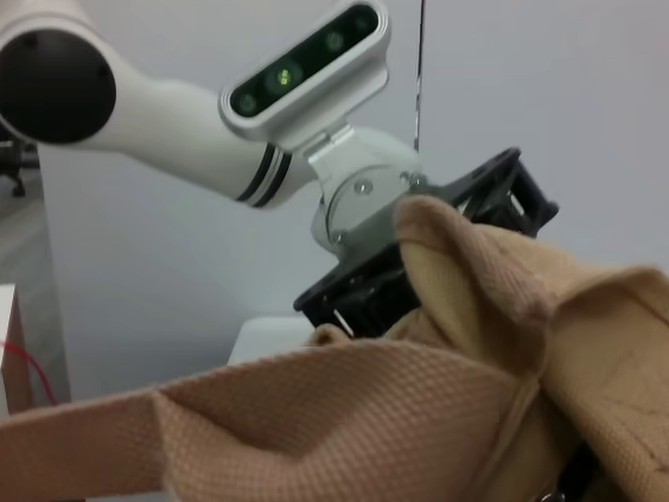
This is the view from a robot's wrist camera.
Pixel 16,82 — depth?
38.1 centimeters

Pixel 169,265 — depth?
81.3 centimeters

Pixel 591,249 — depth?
79.3 centimeters

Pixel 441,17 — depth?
71.8 centimeters

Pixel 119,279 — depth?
82.4 centimeters

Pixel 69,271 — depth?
82.4 centimeters

